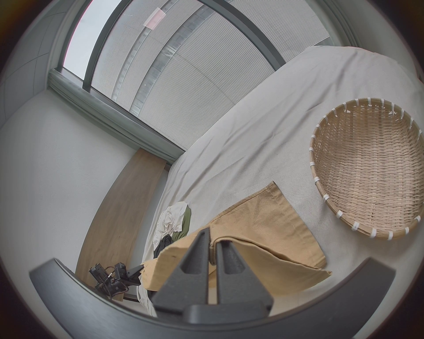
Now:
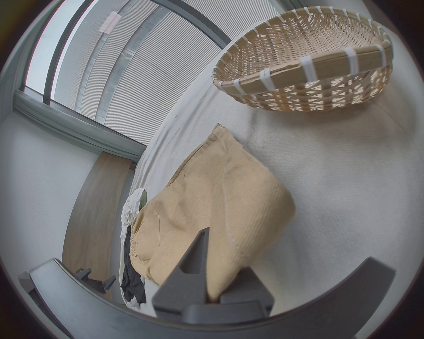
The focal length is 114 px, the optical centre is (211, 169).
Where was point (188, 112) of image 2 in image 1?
[246, 144]
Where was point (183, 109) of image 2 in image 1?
[237, 134]
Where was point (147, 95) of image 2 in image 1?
[193, 103]
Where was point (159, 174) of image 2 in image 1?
[211, 200]
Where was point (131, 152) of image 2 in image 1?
[168, 154]
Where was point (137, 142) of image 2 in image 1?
[175, 145]
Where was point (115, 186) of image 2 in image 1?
[148, 184]
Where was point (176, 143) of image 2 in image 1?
[234, 177]
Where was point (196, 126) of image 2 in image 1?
[261, 172]
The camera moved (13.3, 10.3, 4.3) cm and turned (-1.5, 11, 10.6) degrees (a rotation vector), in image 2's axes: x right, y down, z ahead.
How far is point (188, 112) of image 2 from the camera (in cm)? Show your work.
Match in image 1: (246, 144)
Lens distortion: too large to triangulate
Estimated depth: about 43.9 cm
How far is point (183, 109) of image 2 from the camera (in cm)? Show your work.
Match in image 1: (237, 134)
Lens distortion: too large to triangulate
Estimated depth: about 54.2 cm
